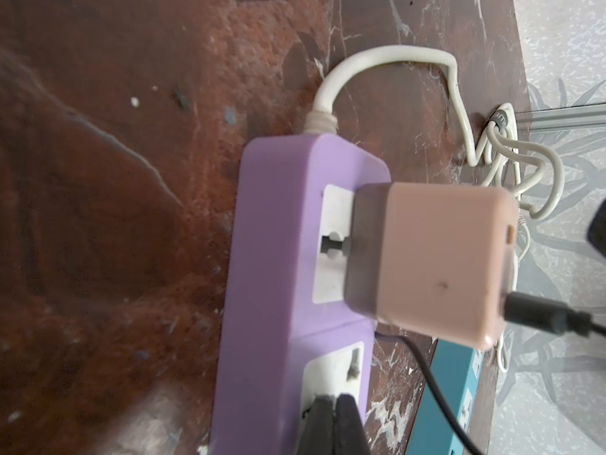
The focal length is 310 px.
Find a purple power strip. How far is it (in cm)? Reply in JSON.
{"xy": [279, 331], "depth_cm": 8.7}
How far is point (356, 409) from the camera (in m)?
0.085
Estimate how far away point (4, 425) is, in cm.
6.4
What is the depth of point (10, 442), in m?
0.065
